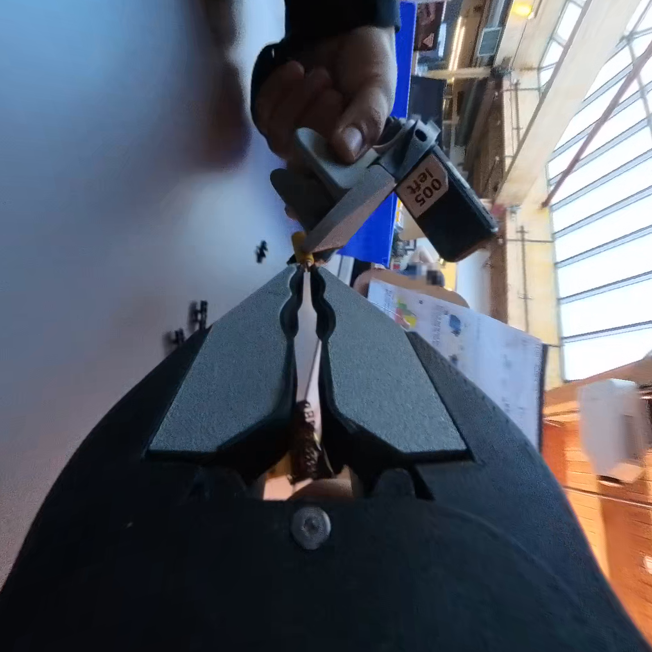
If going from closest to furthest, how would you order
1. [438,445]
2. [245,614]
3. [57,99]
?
[245,614], [438,445], [57,99]

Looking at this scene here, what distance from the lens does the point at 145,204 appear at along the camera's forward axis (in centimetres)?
15.0

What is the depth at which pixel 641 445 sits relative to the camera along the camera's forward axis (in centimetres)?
261.5

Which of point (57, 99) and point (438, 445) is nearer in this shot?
point (438, 445)

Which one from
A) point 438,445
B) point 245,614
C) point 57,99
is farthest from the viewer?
point 57,99

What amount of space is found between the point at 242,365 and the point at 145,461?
0.03 meters

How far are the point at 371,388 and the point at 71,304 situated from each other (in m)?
0.12

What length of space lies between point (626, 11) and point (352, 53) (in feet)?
19.88

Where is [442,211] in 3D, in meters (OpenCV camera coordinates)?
(0.090, -0.091, 0.253)

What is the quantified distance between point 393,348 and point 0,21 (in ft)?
0.49

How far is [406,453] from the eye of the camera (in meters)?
0.07

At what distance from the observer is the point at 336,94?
0.19 metres

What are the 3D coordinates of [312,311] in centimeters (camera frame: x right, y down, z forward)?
(-2.3, -2.7, 51.4)

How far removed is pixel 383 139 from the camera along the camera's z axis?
0.24 metres

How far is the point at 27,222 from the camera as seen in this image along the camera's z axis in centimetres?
10.3

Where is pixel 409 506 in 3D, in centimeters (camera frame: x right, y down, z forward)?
(1.3, 2.8, 5.6)

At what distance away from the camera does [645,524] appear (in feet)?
11.46

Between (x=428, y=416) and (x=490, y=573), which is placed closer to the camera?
(x=490, y=573)

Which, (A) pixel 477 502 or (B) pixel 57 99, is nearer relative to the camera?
(A) pixel 477 502

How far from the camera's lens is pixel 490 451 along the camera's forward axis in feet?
0.23

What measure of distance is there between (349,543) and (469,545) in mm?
17

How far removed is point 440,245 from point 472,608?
251 millimetres

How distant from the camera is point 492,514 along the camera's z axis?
60 mm
